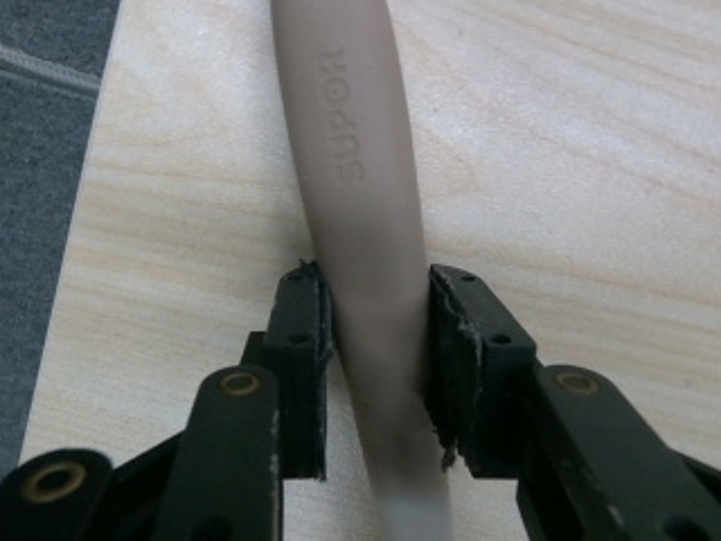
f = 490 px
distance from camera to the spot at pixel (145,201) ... 120 mm
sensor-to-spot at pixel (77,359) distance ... 127 mm
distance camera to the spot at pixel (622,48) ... 115 mm
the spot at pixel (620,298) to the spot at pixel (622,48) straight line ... 59 mm
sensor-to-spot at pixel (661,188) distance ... 119 mm
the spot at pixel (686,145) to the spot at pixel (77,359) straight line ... 162 mm
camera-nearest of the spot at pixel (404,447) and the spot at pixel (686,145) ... the spot at pixel (404,447)
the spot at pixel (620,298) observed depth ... 122 mm
